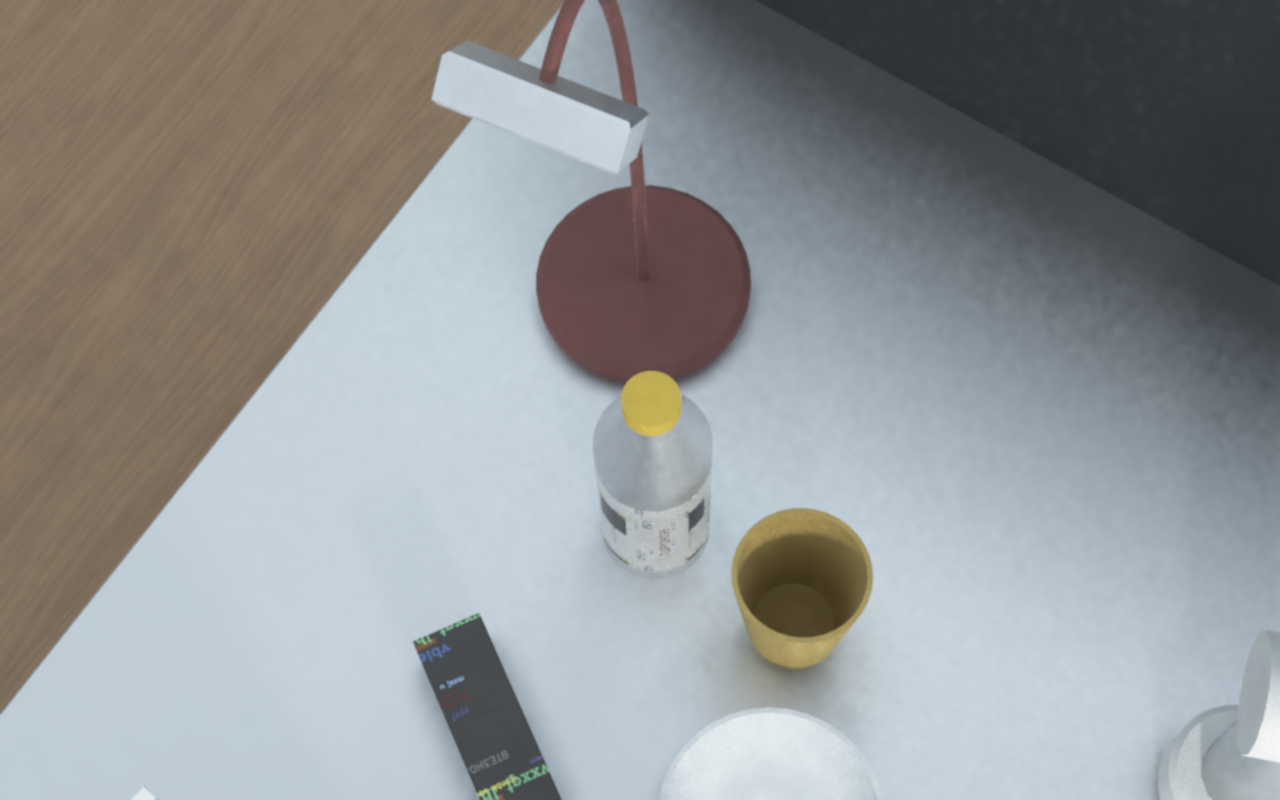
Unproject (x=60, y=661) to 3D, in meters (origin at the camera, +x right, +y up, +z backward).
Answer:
(-0.332, -0.150, -1.185)

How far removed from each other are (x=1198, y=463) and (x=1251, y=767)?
0.24 metres

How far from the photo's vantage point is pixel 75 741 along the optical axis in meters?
1.17

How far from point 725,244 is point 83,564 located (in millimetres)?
881

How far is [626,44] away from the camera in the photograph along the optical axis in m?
0.98

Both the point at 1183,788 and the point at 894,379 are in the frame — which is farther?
the point at 894,379

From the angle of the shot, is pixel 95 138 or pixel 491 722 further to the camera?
pixel 95 138

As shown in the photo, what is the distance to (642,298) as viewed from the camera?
1.25 metres

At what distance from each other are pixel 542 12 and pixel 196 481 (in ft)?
3.30

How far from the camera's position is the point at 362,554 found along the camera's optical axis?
3.960ft

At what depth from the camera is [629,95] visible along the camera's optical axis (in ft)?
3.40

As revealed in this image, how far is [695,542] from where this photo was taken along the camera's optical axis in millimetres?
1167

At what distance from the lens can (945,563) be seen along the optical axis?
3.933ft

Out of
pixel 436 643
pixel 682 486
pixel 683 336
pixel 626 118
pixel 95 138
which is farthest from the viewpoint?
pixel 95 138

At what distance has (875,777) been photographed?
3.697 ft

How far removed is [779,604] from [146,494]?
910mm

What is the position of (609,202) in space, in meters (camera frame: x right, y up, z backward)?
(-0.019, 0.122, -1.273)
